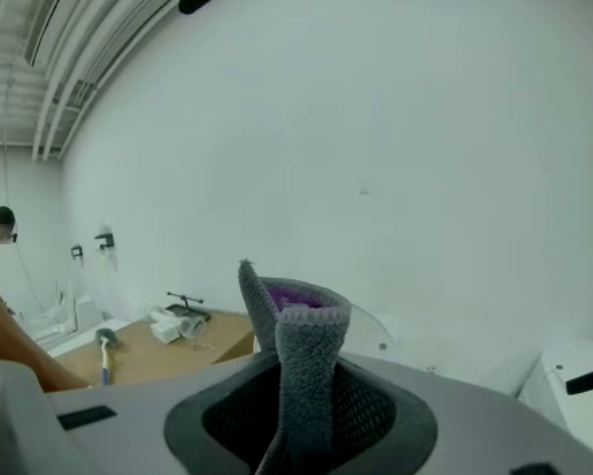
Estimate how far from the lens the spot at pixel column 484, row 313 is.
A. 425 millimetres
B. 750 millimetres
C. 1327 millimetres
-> A.
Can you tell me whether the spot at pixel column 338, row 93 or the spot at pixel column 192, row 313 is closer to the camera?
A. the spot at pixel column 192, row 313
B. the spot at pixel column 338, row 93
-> B.
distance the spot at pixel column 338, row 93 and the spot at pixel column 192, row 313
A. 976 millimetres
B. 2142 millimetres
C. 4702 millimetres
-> A.
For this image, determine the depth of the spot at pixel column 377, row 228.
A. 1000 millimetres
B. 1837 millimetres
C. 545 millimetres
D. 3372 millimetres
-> C.
